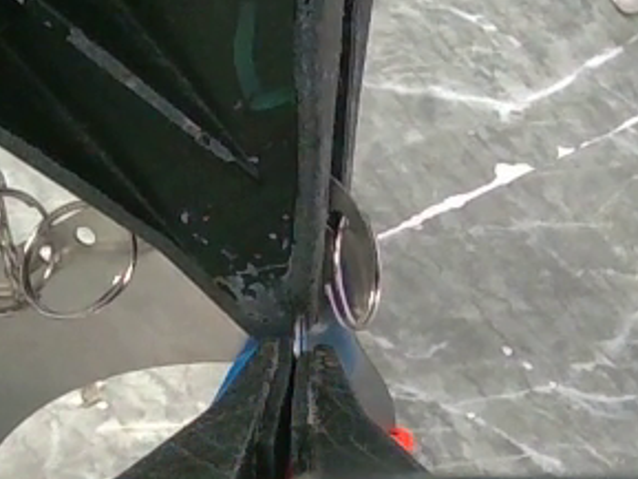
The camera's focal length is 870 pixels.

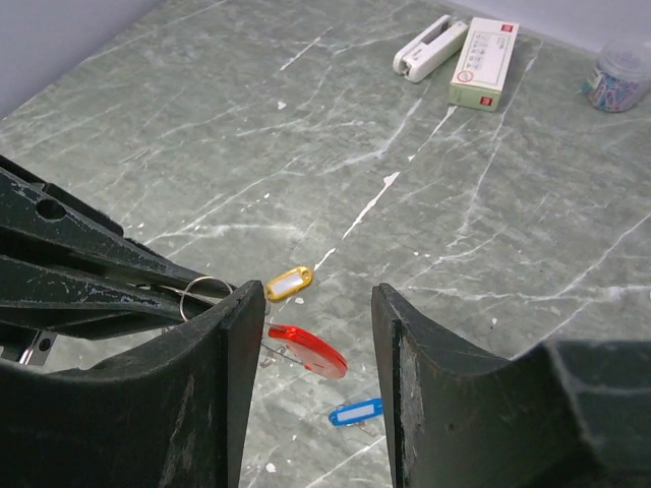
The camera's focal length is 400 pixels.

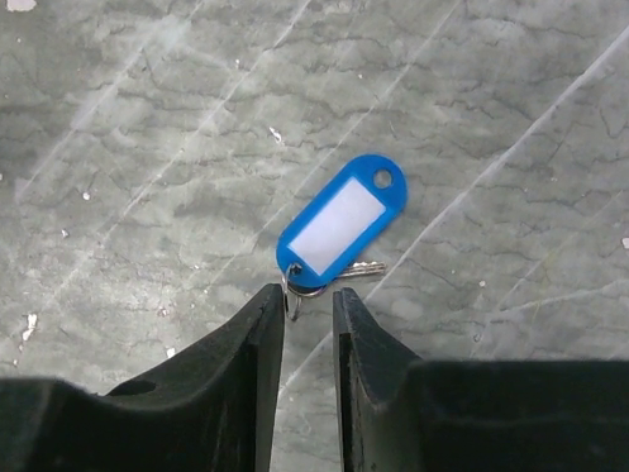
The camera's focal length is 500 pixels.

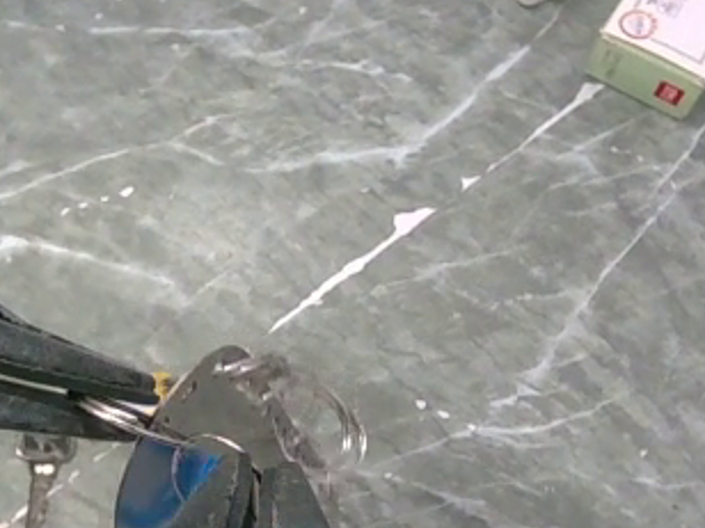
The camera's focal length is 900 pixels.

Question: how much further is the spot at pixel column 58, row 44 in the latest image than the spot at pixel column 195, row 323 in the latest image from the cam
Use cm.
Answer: 6.9 centimeters

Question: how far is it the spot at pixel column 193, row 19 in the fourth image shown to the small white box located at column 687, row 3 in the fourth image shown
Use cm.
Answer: 24.7 centimeters

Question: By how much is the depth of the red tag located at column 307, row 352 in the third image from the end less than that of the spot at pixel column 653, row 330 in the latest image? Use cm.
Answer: 23.3 centimeters

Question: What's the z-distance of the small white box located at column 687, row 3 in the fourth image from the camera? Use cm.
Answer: 45.9 centimeters

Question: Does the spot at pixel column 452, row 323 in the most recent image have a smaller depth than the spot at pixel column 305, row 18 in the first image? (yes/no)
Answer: no

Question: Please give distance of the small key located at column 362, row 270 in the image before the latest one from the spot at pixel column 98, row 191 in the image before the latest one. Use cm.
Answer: 8.8 centimeters

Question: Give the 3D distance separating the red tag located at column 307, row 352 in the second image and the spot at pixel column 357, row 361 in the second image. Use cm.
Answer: 17.8 centimeters

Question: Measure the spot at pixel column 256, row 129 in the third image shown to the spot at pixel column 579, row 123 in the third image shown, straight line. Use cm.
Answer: 9.9 centimeters

